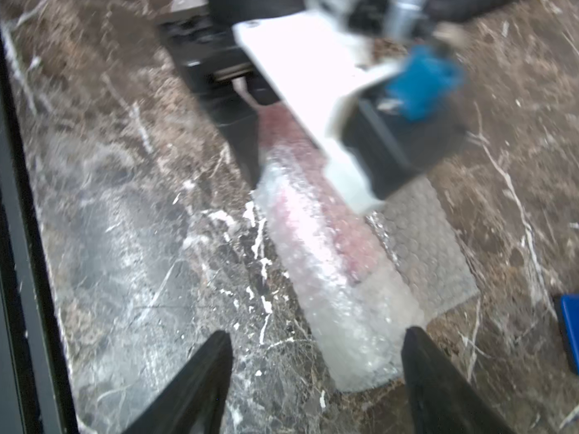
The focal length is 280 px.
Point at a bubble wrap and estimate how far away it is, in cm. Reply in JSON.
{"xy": [358, 304], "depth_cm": 17.0}
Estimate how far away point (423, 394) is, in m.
0.08
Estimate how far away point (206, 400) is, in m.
0.08
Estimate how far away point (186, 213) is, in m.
0.22
